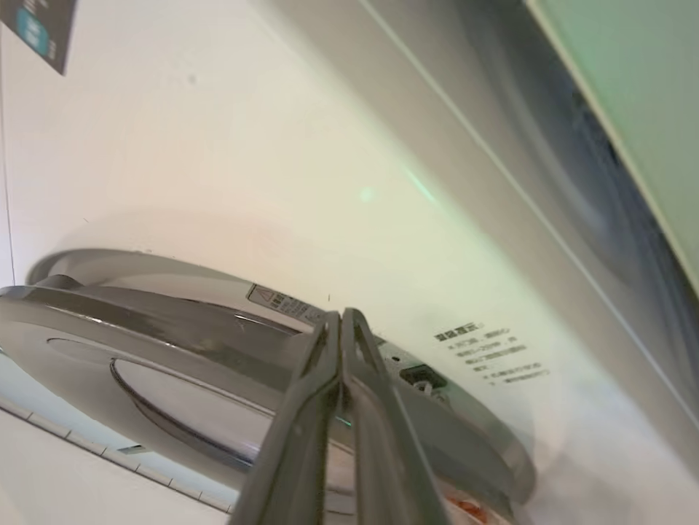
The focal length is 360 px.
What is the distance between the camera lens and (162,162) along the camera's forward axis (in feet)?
0.404

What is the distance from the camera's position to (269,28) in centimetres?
8.0

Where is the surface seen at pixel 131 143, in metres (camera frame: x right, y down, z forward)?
(-0.077, -0.042, 0.121)

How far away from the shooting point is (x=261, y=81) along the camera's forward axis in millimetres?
90

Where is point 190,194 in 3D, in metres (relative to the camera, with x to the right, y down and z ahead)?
(-0.059, -0.025, 0.129)

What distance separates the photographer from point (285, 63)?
8.4 cm

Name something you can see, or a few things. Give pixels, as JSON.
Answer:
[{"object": "door", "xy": [164, 329]}]

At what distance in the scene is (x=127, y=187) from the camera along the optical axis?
5.44 inches

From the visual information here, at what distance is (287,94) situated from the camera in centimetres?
9.0

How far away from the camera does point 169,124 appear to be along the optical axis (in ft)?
0.362

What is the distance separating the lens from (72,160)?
0.138 metres
